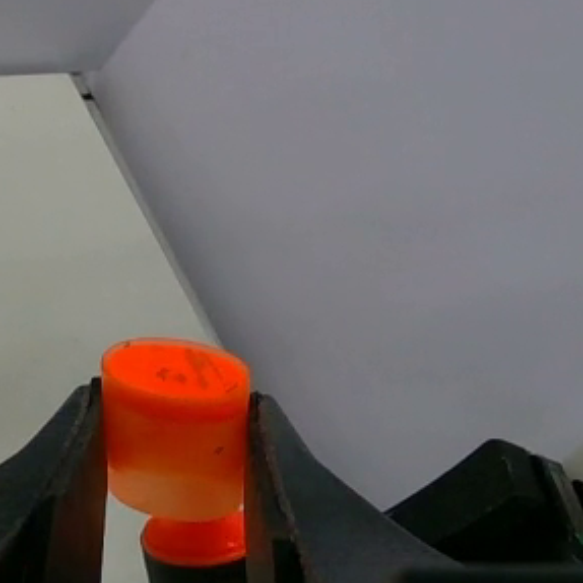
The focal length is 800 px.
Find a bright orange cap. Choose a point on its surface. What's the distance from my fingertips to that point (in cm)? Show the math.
Where the fingertips would meet: at (182, 408), depth ≈ 14.9 cm
Bright orange cap: at (173, 391), depth ≈ 13.4 cm
Ahead = object depth − fingertip depth = 13.4 − 14.9 = -1.5 cm
Right of the fingertips ≈ -0.1 cm
Down from the fingertips ≈ -0.5 cm
Straight-line distance = √(ahead² + right² + down²) = √((-1.5)² + (-0.1)² + (-0.5)²) = 1.6 cm
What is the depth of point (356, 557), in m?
0.07
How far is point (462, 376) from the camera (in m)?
0.68
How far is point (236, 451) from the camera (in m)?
0.14
